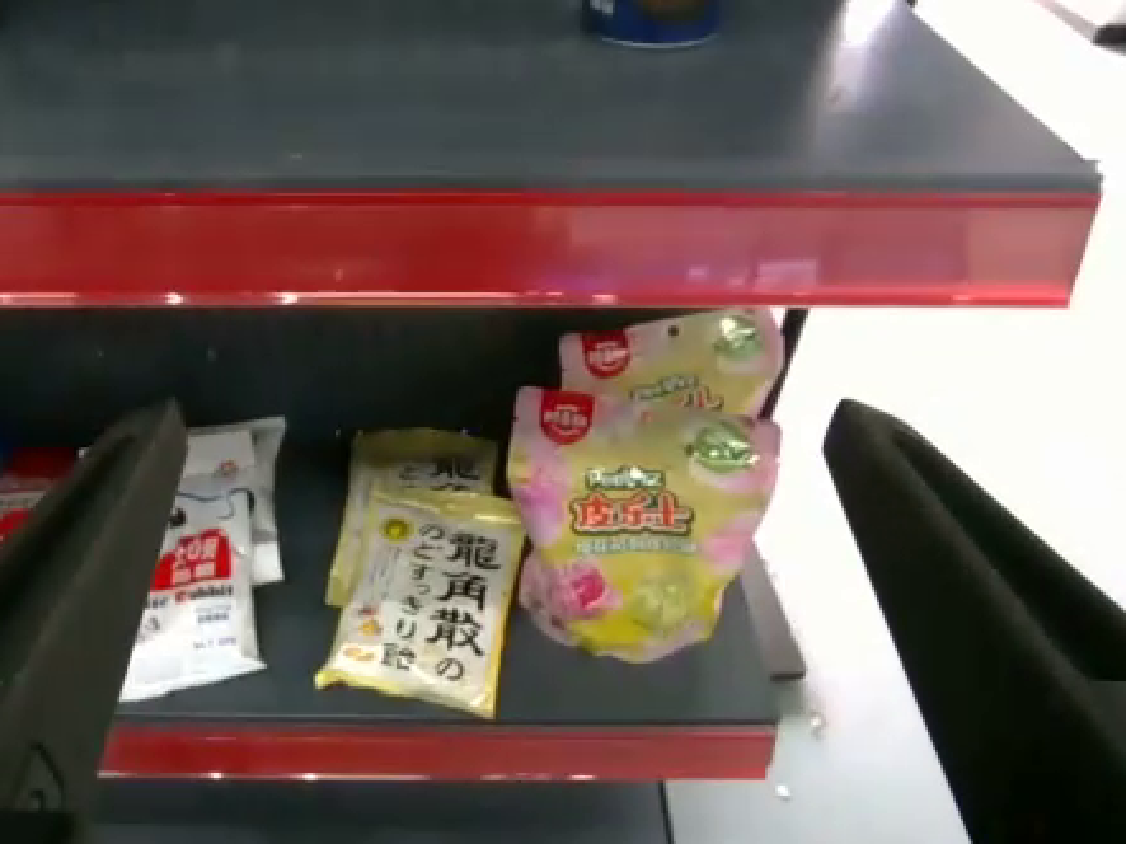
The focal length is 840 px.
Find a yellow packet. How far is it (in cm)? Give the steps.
Location: (420, 639)
Edge pixels: (356, 583), (506, 609)
Span in the image = √((506 - 356)² + (609 - 583)²) = 152 px
Actual span ≈ 11.8 cm
Depth = focal length · actual span / span in the image = 840 · 11.8 / 152 = 65.2 cm
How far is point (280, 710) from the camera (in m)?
0.61
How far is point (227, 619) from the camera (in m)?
0.64
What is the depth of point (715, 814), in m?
1.08
